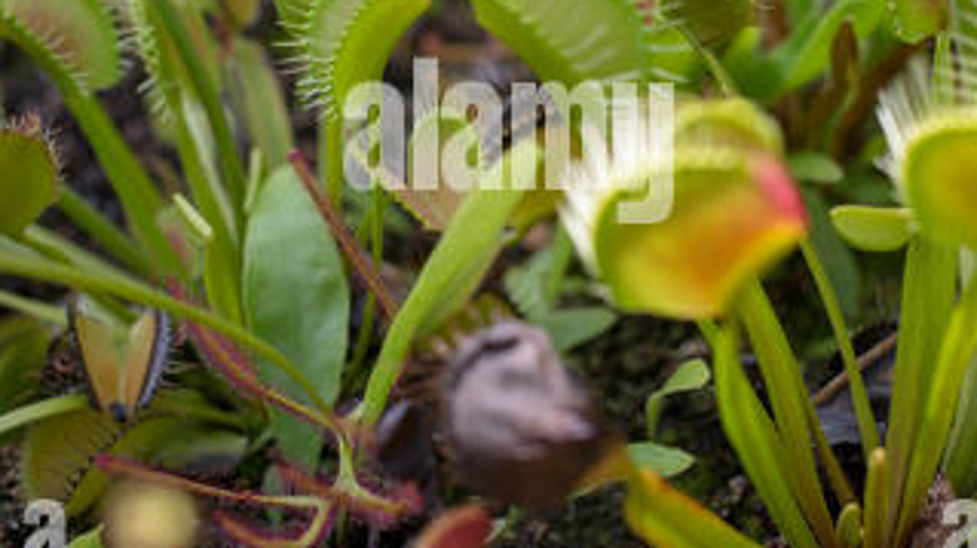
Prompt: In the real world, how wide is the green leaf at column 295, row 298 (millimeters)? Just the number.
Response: 14

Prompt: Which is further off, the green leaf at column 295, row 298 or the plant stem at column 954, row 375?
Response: green leaf

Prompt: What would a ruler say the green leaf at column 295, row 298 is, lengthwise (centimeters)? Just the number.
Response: 4.1

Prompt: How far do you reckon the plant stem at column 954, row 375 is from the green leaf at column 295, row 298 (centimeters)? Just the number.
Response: 9.3

